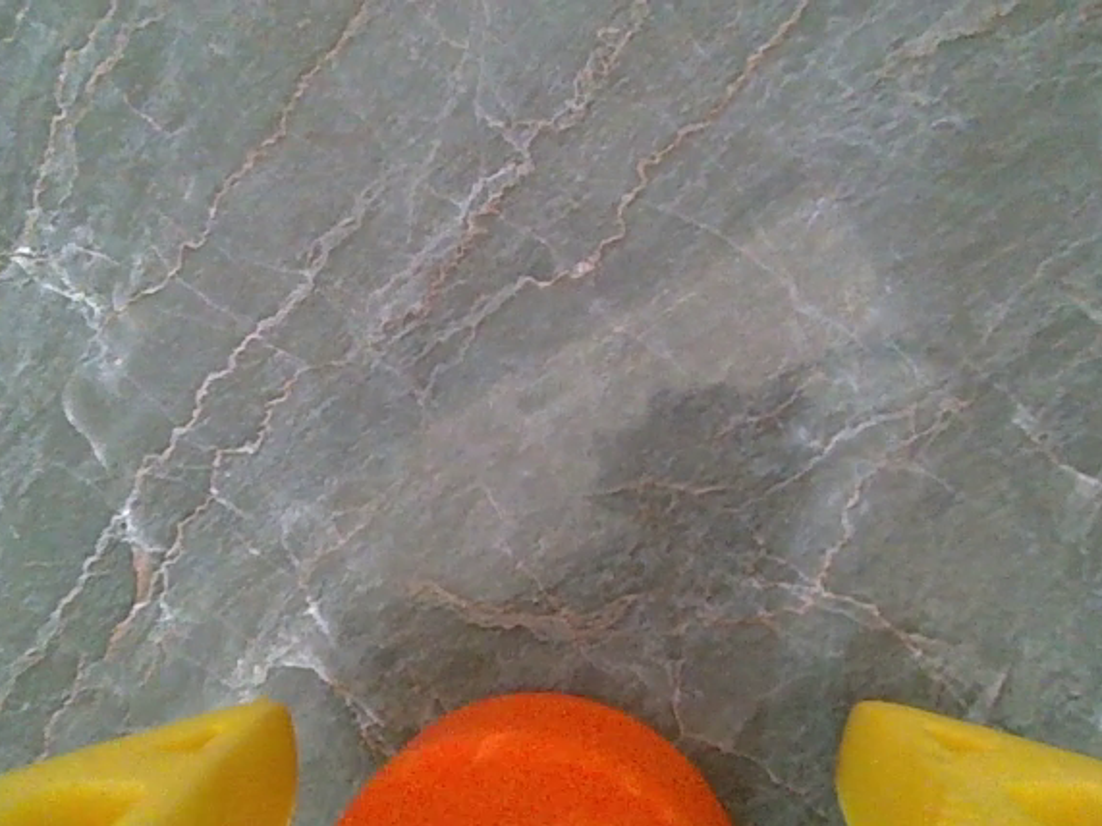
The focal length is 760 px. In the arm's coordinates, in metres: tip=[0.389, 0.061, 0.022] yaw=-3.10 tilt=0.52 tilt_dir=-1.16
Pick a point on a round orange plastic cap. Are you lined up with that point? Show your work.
Round orange plastic cap: pixel (527, 821)
Going straight down, the gripper lands at: (572, 740)
Gap right in the picture ≈ -0.002 m
Gap up in the picture ≈ -0.005 m
Picture right, in the arm's axes = (cos(yaw), sin(yaw)) = (cos(-3.10), sin(-3.10)) = (-0.999, -0.042)
Picture up, in the arm's axes = (-sin(yaw), cos(yaw)) = (0.042, -0.999)
Move = gap right × picture right + gap up × picture up = -0.002 × (-0.999, -0.042) + (-0.005) × (0.042, -0.999) = (0.002, 0.005) m
Target = tip + move = (0.389, 0.061) + (0.002, 0.005) = (0.391, 0.066) m
Length of the move = √(0.002² + 0.005²) = 0.005 m
Lined up (within 0.02 m)? 0.005 < 0.02, so yes
